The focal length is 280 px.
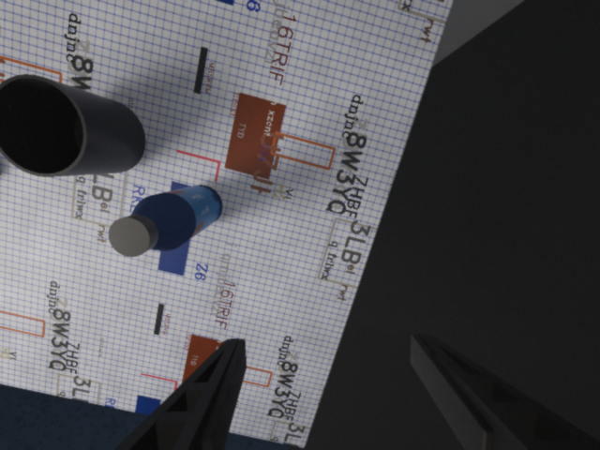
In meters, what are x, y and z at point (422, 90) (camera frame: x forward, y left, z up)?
(0.324, -0.143, 0.157)

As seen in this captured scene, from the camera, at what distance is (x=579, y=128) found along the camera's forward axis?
1119 mm

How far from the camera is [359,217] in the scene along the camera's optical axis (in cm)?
35.8

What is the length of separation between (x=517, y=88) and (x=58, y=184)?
1.452 metres

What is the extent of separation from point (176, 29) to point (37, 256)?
1.116ft

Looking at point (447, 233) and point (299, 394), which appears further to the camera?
point (447, 233)

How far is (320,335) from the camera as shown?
1.297ft

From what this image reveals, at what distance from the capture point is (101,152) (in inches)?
10.60

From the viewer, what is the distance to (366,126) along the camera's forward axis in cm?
33.3

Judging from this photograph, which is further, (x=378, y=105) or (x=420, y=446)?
(x=420, y=446)

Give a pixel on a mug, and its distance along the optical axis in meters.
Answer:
(57,131), 0.309 meters

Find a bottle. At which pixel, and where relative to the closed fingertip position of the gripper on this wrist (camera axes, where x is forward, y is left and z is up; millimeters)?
(166, 220), offset (119, 120, 52)

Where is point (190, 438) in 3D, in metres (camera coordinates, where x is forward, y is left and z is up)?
(0.060, 0.024, -0.046)

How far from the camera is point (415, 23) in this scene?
0.309m

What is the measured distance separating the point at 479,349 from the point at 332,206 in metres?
1.429

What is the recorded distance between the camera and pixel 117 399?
1.378ft

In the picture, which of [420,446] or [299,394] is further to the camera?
[420,446]

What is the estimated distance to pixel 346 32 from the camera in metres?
0.311

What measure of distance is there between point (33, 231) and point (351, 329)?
1225mm
